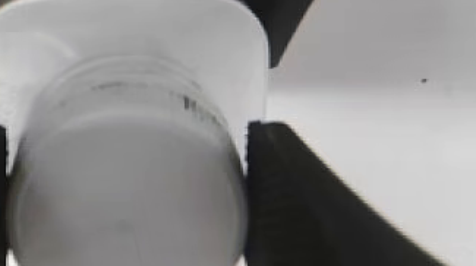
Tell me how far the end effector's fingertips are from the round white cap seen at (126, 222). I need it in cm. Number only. 0.9
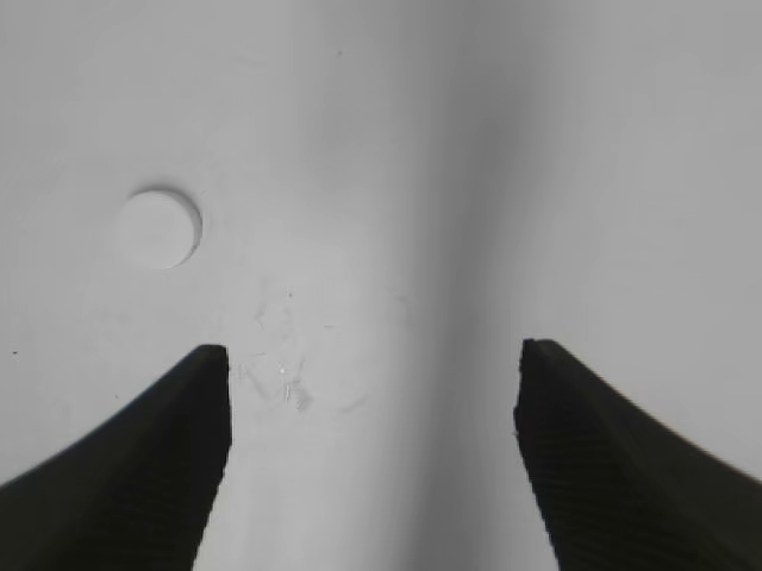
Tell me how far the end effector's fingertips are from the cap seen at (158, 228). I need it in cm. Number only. 21.3
